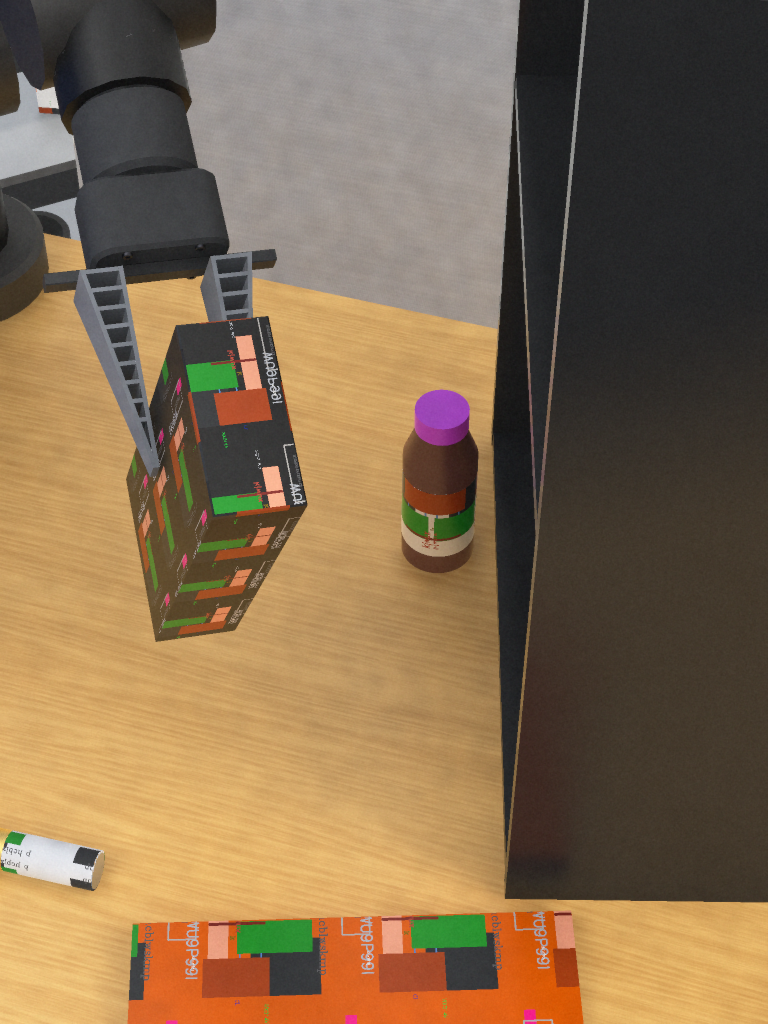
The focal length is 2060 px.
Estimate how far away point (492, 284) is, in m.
1.74
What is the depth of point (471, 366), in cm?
130.5
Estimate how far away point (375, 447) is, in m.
1.26
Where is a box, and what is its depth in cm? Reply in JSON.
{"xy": [215, 478], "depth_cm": 82.4}
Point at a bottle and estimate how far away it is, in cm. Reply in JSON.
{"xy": [439, 484], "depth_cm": 113.5}
